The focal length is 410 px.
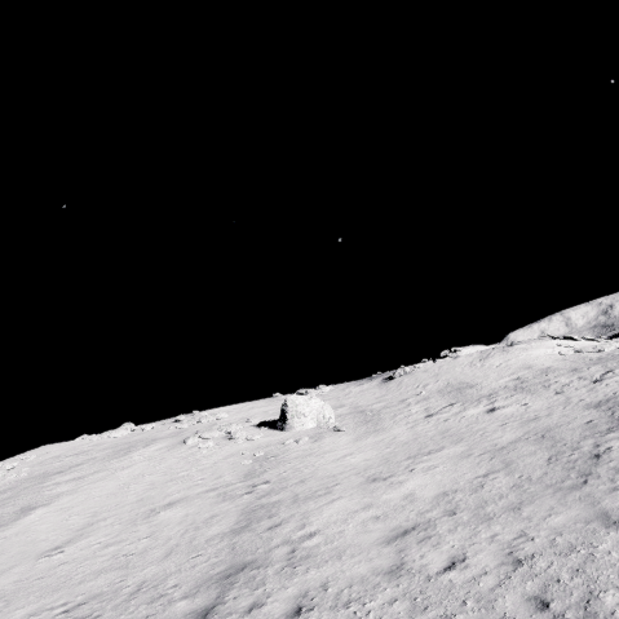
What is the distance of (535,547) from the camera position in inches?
307

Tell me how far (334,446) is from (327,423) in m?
5.11

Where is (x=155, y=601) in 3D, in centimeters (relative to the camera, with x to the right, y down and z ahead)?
(-367, 701, 893)

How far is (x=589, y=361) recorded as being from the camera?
28.7 metres

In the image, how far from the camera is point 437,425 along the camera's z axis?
64.9 feet

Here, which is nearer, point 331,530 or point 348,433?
point 331,530

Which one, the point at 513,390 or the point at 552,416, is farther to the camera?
the point at 513,390

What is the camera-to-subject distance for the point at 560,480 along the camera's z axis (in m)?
10.7

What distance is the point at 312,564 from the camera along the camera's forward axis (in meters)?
9.22

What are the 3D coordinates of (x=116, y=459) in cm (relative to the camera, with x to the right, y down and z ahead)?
(-1218, 961, 2423)

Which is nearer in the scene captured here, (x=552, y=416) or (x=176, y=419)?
(x=552, y=416)

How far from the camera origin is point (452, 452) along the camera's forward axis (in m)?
15.1

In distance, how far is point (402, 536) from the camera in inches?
377

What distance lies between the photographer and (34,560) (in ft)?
41.7

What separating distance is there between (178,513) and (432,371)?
25524 mm

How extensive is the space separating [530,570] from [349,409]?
2181 cm

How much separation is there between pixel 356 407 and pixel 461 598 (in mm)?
22207

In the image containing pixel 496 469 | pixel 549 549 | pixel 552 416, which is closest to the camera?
pixel 549 549

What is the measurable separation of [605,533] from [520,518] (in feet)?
5.54

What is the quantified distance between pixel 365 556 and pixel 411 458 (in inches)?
280

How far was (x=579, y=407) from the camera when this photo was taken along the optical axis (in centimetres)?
1714

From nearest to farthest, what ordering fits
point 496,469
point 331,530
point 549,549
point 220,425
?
point 549,549 → point 331,530 → point 496,469 → point 220,425

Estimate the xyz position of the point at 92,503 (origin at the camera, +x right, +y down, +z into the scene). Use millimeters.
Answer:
(-10007, 9023, 17391)
